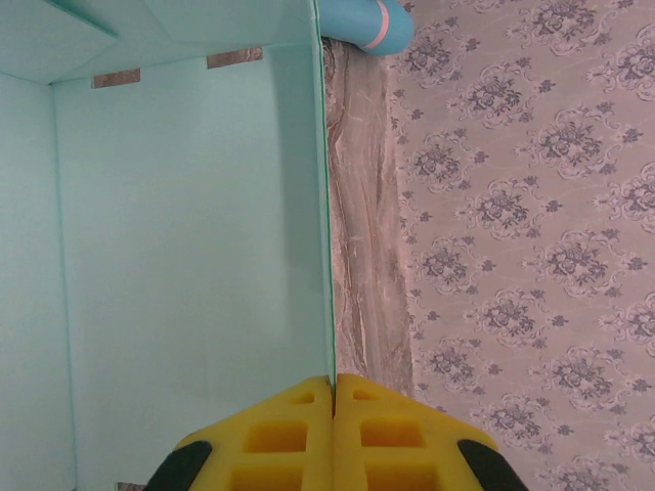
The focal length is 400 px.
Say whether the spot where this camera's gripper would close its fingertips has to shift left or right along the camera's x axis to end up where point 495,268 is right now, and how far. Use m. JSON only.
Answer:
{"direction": "right", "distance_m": 0.177}

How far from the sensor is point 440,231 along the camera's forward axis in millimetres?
450

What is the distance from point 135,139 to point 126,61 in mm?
25

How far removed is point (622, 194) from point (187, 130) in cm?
39.0

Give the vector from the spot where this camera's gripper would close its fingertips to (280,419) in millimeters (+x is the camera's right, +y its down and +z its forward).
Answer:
(-10, -4, -22)

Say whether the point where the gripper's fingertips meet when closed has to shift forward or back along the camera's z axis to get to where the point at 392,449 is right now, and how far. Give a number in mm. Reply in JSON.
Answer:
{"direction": "back", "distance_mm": 32}

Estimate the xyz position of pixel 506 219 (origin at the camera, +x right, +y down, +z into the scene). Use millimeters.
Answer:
(184, -28, 414)

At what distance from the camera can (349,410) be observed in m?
0.074

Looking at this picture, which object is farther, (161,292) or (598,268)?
(598,268)

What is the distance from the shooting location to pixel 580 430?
0.402 m

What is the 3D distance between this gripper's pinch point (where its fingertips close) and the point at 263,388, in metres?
0.046

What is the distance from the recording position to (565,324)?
1.306 ft

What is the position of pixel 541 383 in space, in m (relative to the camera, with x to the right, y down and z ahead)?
(0.223, 0.144, 0.415)

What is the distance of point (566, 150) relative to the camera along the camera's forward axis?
14.96 inches

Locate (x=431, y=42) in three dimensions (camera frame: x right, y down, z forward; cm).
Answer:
(11.1, -22.0, 42.9)

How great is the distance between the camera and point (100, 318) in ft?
0.473

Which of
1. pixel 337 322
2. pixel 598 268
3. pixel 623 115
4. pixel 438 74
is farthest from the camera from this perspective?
pixel 438 74

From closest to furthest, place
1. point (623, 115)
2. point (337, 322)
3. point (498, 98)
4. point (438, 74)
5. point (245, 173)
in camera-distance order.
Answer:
1. point (245, 173)
2. point (337, 322)
3. point (623, 115)
4. point (498, 98)
5. point (438, 74)

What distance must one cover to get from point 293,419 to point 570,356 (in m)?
0.420

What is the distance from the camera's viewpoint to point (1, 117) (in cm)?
13.0

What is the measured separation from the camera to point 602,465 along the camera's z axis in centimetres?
39.6

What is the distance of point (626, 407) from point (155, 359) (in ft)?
1.435

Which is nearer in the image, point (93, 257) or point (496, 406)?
point (93, 257)

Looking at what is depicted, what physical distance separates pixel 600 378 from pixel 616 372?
16 millimetres

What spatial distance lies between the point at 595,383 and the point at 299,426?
0.430 m

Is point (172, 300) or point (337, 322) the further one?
point (337, 322)

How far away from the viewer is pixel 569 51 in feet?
1.209
